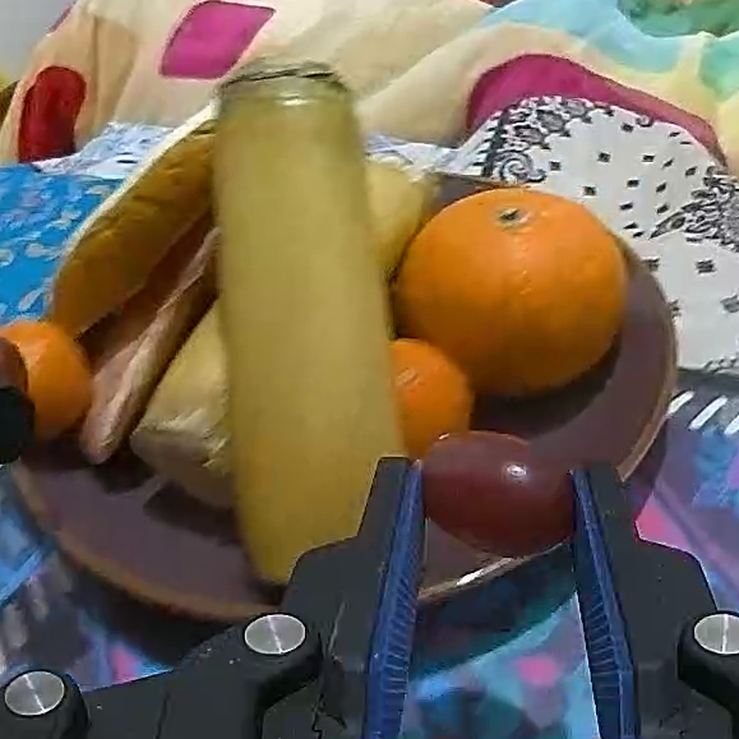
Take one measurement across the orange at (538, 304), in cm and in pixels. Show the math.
Real size: about 5.9 cm
Endpoints: (431, 218), (602, 356)
Apparent size = sqrt((602 - 431)^2 + (356 - 218)^2) = 220 px
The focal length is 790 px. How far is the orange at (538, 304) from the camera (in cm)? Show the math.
Depth = focal length * real size / apparent size = 790 * 5.9 / 220 = 21.2 cm
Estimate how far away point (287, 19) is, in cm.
57.7
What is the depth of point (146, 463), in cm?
20.1
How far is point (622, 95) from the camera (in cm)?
42.6
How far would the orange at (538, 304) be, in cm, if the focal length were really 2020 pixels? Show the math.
Depth = focal length * real size / apparent size = 2020 * 5.9 / 220 = 54.2 cm
